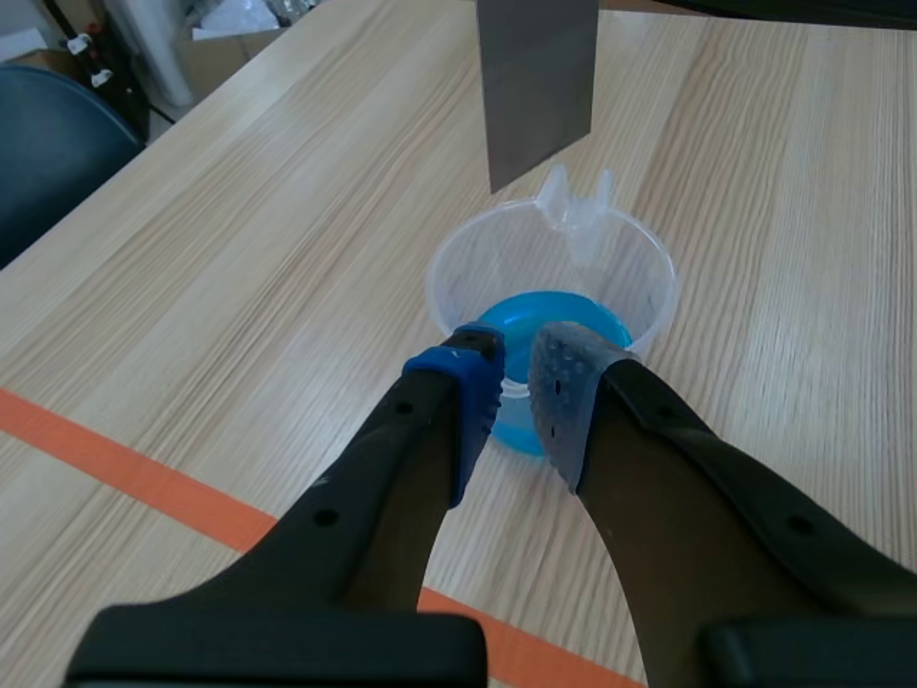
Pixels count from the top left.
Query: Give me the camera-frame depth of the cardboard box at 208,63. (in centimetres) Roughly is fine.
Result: The cardboard box at 208,63 sits about 170 cm away.
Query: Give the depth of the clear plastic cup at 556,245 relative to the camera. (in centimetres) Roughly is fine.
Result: Maybe 25 cm.
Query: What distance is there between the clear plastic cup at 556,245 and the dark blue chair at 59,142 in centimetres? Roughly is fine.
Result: Straight line: 44 cm.
